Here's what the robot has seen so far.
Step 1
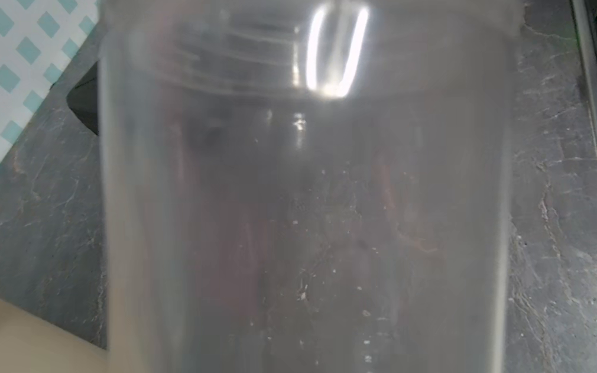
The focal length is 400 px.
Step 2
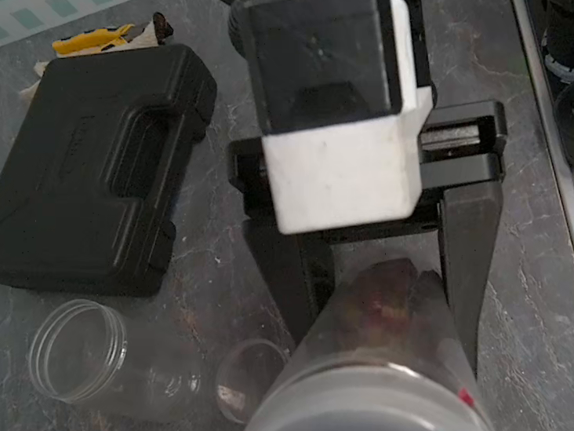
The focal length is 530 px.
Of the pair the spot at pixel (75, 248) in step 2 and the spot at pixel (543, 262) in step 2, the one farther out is the spot at pixel (75, 248) in step 2.
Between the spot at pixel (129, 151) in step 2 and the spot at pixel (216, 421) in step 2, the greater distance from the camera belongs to the spot at pixel (129, 151) in step 2.
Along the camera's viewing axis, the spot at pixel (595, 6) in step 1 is 368 mm out.
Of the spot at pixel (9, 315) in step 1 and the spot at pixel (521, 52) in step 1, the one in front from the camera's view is the spot at pixel (9, 315) in step 1.
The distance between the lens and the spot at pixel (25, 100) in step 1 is 646 mm.
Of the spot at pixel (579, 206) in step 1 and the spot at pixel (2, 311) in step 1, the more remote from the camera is the spot at pixel (579, 206) in step 1.
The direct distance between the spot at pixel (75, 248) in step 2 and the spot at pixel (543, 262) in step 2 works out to 390 mm.
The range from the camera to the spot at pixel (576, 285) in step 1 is 259 mm.
